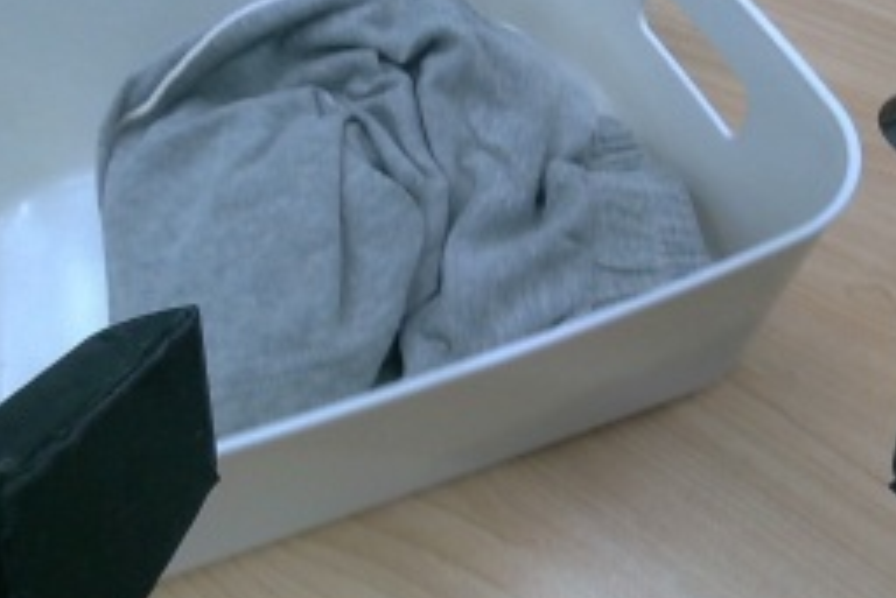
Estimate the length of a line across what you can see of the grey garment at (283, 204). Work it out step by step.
Actual span ≈ 18.6 cm
Edge pixels: (110, 263), (592, 102)
Span in pixels = √((592 - 110)² + (263 - 102)²) = 508 px
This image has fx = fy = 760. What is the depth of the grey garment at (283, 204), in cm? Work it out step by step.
Distance from the camera = focal length · actual span / span in pixels = 760 · 18.6 / 508 = 27.8 cm
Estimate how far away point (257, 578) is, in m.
0.228
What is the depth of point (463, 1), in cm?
29.6
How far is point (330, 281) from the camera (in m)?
0.247
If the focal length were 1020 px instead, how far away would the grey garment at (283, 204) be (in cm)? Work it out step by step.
Distance from the camera = focal length · actual span / span in pixels = 1020 · 18.6 / 508 = 37.3 cm
